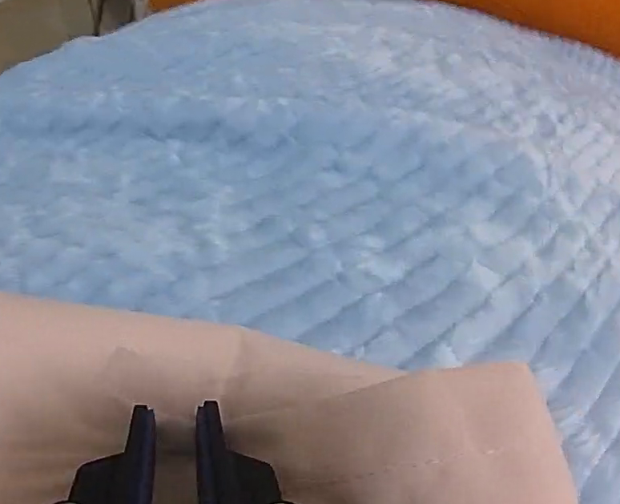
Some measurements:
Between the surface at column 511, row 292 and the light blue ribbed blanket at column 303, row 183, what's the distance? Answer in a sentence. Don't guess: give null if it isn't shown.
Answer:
The segment joining the surface at column 511, row 292 and the light blue ribbed blanket at column 303, row 183 has a length of 12.1 cm.
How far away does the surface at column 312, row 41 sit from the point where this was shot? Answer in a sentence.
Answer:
The distance between the lens and the surface at column 312, row 41 is 44.7 cm.
